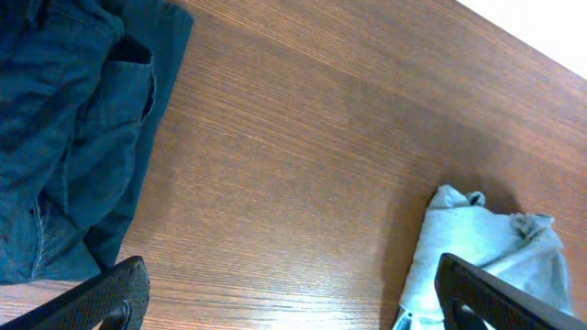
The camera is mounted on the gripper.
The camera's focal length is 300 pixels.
The dark navy garment at (93, 50): how far in front of the fingers, along the direction the hand points (millimeters)?
=> It's 115 millimetres.
Before approaching the dark navy garment at (93, 50), how far must I move horizontally and vertically to be lined up (millimeters)?
=> Approximately 119 millimetres left and 57 millimetres up.
